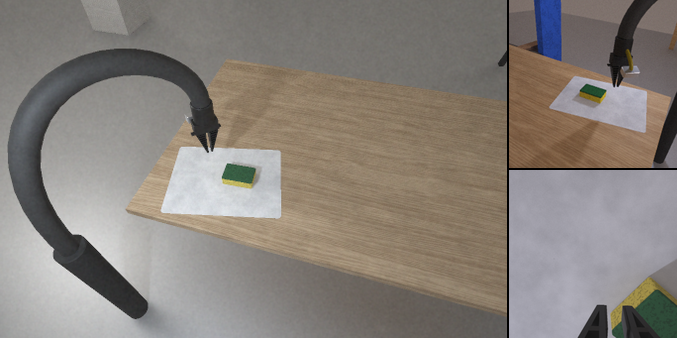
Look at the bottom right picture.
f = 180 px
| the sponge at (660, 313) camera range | 7.0 inches |
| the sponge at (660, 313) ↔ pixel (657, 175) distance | 5.3 inches |
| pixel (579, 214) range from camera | 7.3 inches |
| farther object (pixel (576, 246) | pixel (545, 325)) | pixel (545, 325) |
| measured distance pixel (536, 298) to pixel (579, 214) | 4.4 inches |
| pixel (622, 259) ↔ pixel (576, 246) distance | 2.1 inches |
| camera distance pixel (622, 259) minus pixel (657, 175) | 1.1 inches |
